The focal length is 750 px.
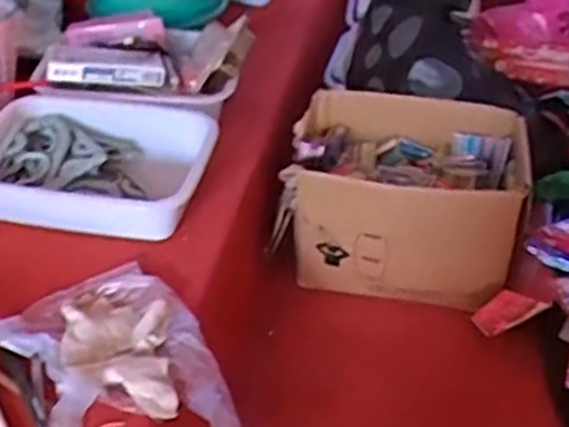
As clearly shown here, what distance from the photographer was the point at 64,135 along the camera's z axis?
3.307 feet

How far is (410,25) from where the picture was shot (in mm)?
1089

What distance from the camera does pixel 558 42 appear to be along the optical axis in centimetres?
144.0

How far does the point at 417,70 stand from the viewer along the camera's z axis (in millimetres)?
1072

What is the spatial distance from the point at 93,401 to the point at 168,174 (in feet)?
1.242

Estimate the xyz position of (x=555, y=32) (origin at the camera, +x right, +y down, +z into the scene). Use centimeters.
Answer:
(52.3, -34.8, 145.3)

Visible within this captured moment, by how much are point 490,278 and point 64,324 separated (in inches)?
22.07

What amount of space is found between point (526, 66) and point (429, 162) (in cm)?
43.8

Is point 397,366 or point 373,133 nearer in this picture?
point 397,366

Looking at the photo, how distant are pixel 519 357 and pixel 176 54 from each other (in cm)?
69.9

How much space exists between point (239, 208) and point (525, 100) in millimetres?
541

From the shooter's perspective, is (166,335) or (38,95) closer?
(166,335)

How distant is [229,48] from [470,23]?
734 mm

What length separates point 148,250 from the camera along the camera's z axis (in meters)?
0.880

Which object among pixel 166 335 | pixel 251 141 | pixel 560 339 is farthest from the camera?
pixel 251 141

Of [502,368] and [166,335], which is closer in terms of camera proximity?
[166,335]

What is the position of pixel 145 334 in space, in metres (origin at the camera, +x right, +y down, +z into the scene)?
(-0.145, 0.126, 0.783)

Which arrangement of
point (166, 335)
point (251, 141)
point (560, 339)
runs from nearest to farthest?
point (166, 335)
point (560, 339)
point (251, 141)

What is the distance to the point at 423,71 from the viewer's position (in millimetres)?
1067

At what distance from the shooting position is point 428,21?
106.8 cm

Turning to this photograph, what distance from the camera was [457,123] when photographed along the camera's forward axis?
1098 millimetres

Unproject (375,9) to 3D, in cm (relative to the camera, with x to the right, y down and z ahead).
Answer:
(14.8, -33.0, 121.9)

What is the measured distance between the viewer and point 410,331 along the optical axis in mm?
1043
